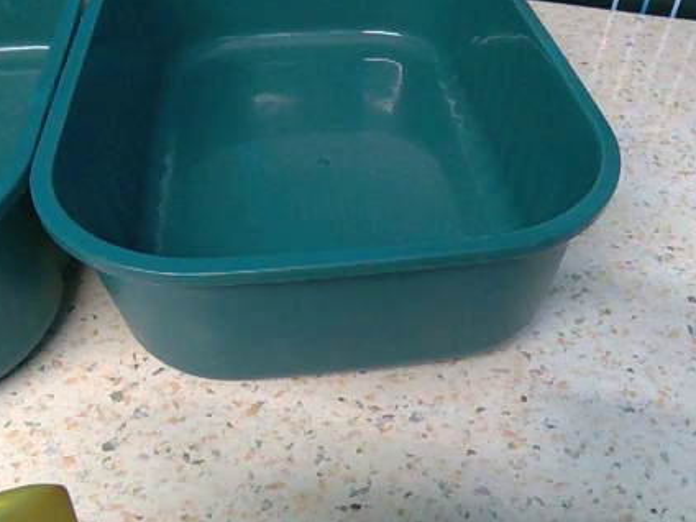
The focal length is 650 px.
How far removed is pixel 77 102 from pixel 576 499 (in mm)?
189

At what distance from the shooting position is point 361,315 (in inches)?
6.71

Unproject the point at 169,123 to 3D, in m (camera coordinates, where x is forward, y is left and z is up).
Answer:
(0.299, 0.081, 0.062)

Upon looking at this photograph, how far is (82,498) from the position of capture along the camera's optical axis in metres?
0.18

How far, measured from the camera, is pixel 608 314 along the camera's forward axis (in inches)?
8.78

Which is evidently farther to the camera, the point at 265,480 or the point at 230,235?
the point at 230,235

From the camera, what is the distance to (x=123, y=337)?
218 mm

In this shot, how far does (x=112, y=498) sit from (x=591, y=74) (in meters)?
0.30

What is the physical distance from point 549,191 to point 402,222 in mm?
60

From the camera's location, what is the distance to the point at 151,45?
0.30 meters

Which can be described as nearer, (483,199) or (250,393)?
(250,393)

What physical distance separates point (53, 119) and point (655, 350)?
20.3 cm

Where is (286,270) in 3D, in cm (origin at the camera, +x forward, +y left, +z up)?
(14.9, 1.4, -0.2)

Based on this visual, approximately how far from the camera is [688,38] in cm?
37.0

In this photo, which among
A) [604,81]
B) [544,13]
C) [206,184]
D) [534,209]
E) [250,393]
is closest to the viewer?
[250,393]

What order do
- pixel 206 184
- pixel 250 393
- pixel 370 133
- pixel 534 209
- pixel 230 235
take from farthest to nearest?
pixel 370 133 → pixel 206 184 → pixel 230 235 → pixel 534 209 → pixel 250 393

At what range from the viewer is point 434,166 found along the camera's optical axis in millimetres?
279

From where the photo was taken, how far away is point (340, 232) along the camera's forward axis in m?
0.25

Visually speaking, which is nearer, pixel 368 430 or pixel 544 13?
pixel 368 430

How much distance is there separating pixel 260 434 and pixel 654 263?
160 mm

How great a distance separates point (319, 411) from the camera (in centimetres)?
19.7

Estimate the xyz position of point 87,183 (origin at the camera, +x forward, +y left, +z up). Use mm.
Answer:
(200, 79, 24)
